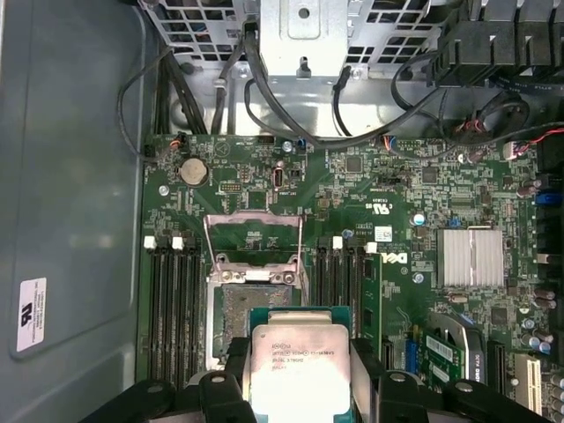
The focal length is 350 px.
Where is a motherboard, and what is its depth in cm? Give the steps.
Location: (248, 197)
Opposite edges: (140, 260), (537, 280)
Span in pixels = sqrt((537 - 140)^2 + (280 - 260)^2) = 398 px
True span: about 29.9 cm
Depth = focal length * true span / span in pixels = 350 * 29.9 / 398 = 26.3 cm
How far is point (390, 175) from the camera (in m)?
0.27
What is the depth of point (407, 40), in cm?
24.8
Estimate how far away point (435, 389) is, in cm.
21.7
